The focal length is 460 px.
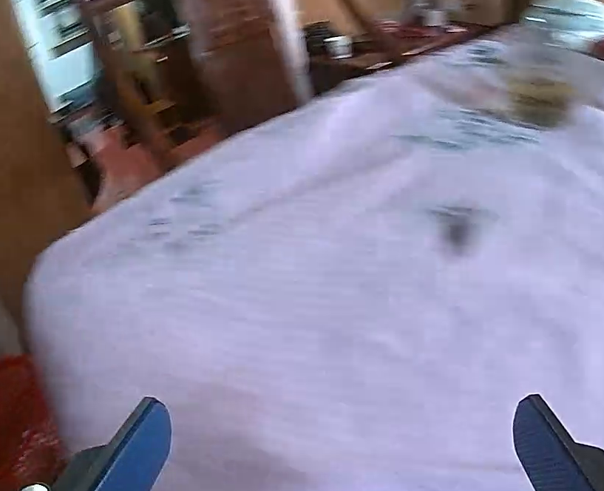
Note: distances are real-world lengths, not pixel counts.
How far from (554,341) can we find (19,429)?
2.294 ft

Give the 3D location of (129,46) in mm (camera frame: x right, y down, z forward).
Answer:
(-1456, -1652, 3341)

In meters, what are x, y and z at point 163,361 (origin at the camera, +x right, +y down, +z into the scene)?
(-0.075, 0.061, 0.231)

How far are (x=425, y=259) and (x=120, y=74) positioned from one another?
0.628m

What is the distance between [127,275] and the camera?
28.8cm

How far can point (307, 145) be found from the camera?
373 millimetres

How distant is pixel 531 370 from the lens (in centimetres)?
19.4

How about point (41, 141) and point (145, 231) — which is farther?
point (41, 141)

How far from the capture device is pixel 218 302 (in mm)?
262

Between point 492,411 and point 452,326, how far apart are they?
0.054m

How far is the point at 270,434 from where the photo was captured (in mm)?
195

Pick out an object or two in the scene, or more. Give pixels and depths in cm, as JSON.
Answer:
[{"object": "bowl", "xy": [542, 92], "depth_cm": 35.3}]

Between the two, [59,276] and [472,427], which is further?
[59,276]

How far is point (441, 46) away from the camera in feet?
5.899

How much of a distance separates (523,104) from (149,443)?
0.401 metres

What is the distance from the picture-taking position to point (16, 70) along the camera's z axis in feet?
3.991

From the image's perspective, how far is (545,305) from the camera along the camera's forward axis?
0.221 meters

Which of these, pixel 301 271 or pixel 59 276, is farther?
pixel 59 276
